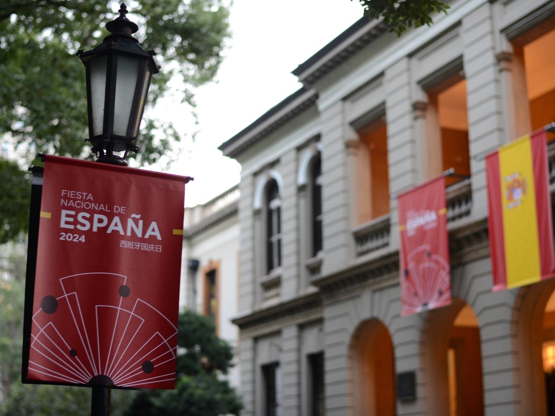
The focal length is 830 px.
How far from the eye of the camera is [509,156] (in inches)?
553

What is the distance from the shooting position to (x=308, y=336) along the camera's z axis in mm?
21659

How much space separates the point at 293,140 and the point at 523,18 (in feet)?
31.4

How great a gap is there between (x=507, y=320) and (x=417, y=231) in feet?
9.00

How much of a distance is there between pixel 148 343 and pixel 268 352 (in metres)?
18.4

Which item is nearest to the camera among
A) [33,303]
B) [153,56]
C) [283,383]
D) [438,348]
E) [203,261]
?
[33,303]

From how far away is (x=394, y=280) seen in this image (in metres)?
17.6

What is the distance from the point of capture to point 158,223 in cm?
587

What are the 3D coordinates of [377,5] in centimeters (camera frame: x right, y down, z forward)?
(132, -268, 1096)

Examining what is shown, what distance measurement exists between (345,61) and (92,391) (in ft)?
51.8

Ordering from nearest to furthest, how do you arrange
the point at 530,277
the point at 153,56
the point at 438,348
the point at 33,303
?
the point at 33,303 < the point at 153,56 < the point at 530,277 < the point at 438,348

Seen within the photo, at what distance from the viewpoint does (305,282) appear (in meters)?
22.0

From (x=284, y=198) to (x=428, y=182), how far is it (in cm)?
787

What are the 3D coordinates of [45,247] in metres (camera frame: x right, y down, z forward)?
(-1.52, 0.26, 5.41)

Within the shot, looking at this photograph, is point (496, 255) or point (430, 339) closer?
point (496, 255)

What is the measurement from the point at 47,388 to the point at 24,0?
1680 cm

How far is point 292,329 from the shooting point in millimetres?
22345

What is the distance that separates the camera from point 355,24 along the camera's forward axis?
19.1 m

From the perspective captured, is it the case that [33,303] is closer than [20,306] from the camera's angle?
Yes

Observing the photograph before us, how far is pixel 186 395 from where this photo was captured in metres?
22.0

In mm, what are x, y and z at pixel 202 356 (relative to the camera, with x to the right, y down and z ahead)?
(-2173, 4338, 24180)

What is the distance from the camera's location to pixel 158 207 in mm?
5899

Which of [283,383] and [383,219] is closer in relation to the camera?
[383,219]
